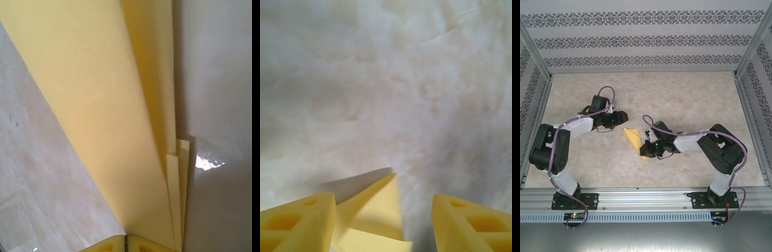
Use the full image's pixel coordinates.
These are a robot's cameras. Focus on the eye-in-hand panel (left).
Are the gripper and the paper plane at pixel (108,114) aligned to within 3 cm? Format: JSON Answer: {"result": false}
